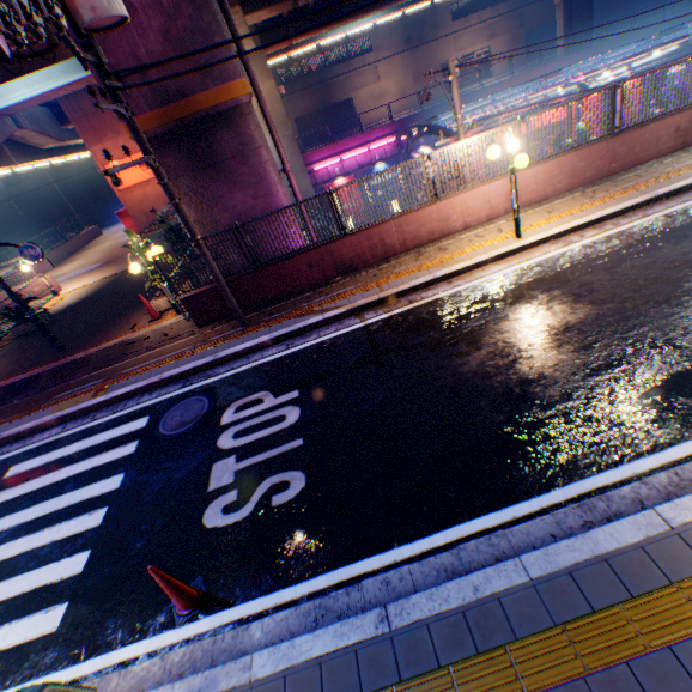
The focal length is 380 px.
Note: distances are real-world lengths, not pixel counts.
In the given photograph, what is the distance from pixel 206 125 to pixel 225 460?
27.4 ft

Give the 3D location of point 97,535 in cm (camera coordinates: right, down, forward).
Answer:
(-381, 292, 610)

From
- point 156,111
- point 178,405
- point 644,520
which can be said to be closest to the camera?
point 644,520

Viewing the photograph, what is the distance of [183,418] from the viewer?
7.95m

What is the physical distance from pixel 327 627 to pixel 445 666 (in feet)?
3.79

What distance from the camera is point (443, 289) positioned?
8.73m

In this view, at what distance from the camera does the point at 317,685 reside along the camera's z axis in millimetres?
3436

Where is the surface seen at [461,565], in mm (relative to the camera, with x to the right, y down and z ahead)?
(1208, 2283, 3980)

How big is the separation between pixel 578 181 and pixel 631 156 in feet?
5.00

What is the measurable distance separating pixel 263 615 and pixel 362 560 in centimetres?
120

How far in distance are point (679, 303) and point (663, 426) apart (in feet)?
8.95

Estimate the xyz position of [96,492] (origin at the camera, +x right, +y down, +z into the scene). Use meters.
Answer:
(-4.37, 2.57, 6.95)

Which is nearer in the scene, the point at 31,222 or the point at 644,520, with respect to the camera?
the point at 644,520

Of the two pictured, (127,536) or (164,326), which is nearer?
(127,536)

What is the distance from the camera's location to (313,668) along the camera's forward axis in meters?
3.55

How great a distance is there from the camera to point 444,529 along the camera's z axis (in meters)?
4.35

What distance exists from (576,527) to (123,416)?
884 centimetres

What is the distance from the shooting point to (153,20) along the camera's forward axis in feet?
28.3

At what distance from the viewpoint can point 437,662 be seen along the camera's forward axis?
10.7 ft

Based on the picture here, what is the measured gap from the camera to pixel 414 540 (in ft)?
14.3

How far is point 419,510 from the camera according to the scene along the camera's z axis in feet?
15.2

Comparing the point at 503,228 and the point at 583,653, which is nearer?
the point at 583,653

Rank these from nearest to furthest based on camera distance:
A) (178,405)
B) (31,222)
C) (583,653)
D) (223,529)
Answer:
(583,653)
(223,529)
(178,405)
(31,222)
